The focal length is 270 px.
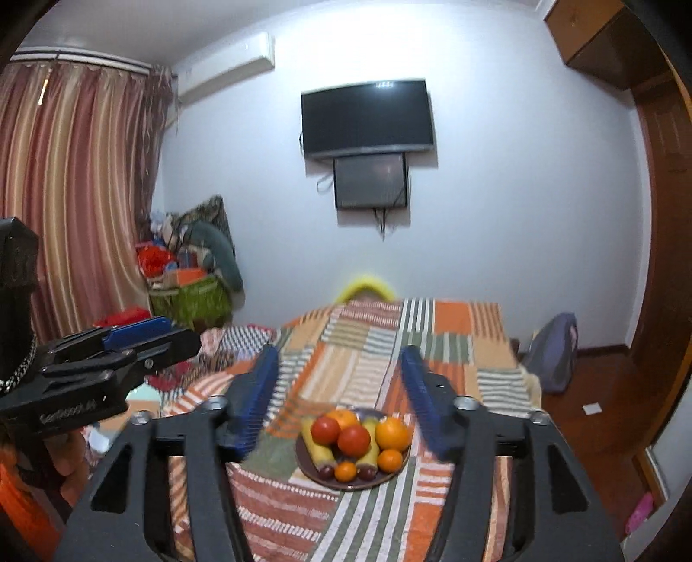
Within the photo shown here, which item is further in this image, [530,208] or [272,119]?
[272,119]

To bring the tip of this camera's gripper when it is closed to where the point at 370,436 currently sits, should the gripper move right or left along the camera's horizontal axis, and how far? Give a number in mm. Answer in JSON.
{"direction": "right", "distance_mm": 46}

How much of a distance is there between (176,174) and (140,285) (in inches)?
36.80

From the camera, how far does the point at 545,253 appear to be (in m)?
1.203

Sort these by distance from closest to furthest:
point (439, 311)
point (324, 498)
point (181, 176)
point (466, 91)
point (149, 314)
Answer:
point (324, 498) → point (439, 311) → point (149, 314) → point (466, 91) → point (181, 176)

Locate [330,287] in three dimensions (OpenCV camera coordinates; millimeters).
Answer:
(-46, 6, 1631)

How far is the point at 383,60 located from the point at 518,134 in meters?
0.893

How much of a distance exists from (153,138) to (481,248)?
247.3 cm

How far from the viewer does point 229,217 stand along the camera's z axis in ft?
5.547

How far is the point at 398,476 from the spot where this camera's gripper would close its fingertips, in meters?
0.326

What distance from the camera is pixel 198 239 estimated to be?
5.189 ft

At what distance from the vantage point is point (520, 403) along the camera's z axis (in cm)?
43.0

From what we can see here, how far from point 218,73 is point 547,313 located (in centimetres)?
269.3

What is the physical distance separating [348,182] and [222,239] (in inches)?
35.16

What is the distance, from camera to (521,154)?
1.095m

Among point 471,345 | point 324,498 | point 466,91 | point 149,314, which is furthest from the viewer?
point 466,91

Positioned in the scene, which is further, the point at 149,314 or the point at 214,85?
the point at 214,85

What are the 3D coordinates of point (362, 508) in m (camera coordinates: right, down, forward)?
(0.033, 0.306, 0.274)

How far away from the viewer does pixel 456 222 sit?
132.4 cm

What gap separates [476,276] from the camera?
1.370 m

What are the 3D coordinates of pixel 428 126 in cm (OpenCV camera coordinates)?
(47.3, -83.4, 116.0)

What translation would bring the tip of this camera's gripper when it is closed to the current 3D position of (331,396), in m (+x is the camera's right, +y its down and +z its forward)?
(-0.015, 0.201, 0.415)

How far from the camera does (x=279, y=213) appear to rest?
1590mm

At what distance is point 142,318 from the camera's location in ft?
3.040

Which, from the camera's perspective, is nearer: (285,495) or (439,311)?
(285,495)

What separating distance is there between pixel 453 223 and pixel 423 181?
0.279 metres

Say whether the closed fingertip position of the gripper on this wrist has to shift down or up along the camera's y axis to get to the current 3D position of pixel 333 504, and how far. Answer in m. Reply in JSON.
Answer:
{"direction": "down", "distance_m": 0.269}
